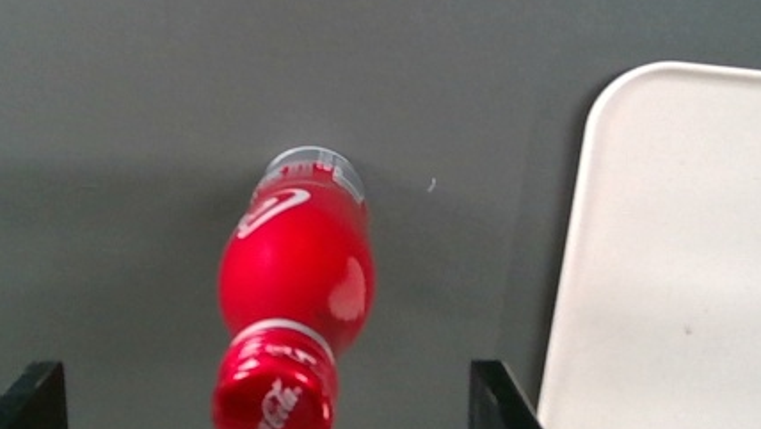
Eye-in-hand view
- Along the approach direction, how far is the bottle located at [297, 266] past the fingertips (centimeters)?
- Close to 4.7 centimeters.
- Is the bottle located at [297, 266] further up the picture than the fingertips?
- Yes.
